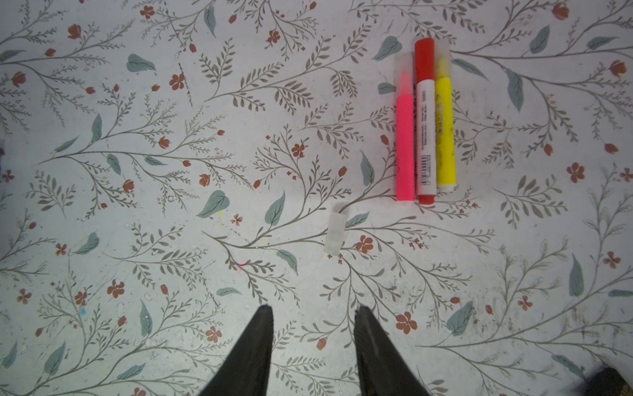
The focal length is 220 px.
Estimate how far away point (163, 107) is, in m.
0.225
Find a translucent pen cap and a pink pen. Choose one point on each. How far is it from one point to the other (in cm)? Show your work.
Translucent pen cap: at (403, 58), depth ≈ 22.1 cm
Pink pen: at (405, 160), depth ≈ 20.2 cm
Offset across the image ≈ 9.8 cm
Depth offset = 22.1 - 20.2 = 1.9 cm
Straight-line distance = sqrt(offset across the image^2 + depth offset^2) = sqrt(9.8^2 + 1.9^2) = 10.0 cm
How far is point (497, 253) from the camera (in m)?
0.205
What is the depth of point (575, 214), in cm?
20.5
